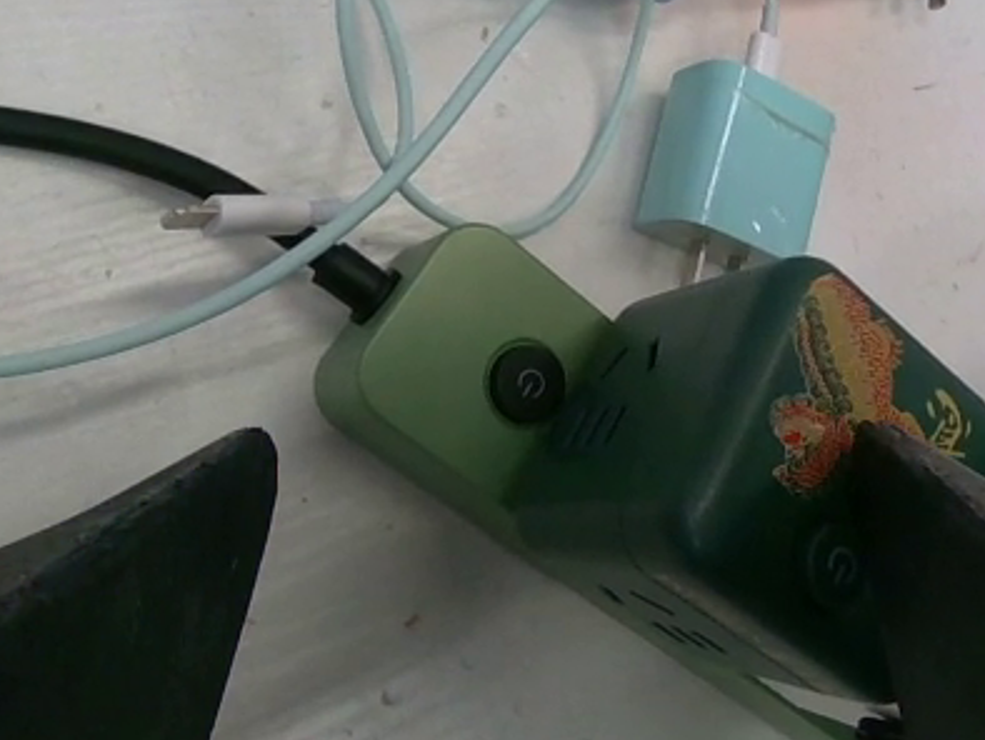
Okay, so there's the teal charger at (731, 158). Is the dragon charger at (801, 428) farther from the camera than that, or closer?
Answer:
closer
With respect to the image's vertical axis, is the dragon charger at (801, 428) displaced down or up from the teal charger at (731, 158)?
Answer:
down
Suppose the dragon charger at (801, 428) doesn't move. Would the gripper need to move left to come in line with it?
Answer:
no
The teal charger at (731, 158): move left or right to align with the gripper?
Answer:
left
